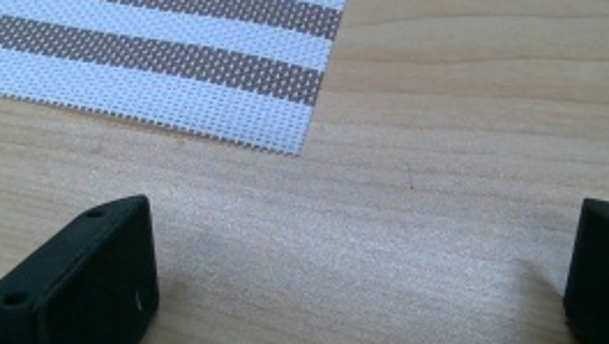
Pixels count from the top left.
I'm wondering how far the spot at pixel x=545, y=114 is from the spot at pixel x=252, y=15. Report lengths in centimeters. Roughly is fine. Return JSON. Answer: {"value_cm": 8}
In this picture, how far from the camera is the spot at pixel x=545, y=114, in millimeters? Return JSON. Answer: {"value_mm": 121}
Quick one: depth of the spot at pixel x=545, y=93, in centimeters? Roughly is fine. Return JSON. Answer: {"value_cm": 12}
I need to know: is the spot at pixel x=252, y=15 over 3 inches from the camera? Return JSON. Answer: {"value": true}
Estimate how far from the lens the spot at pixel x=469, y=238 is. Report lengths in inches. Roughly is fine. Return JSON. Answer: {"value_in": 4}
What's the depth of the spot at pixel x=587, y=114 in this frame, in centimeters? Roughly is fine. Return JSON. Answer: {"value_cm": 12}
